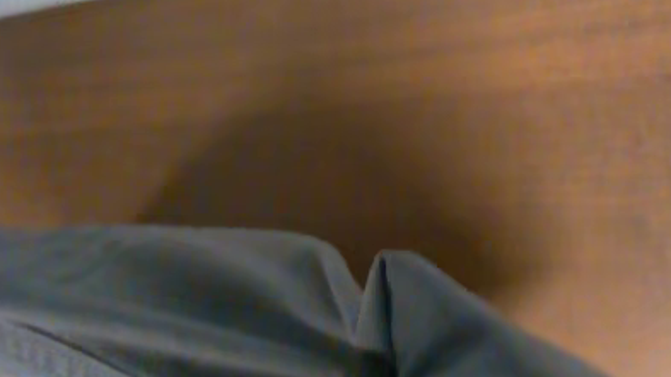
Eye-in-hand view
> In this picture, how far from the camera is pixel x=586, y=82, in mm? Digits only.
407
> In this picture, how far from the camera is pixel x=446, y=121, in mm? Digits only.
454
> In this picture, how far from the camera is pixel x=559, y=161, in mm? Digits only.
409
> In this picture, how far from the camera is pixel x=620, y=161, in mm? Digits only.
389
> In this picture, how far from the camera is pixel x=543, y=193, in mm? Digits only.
412
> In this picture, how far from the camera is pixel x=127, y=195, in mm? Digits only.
596
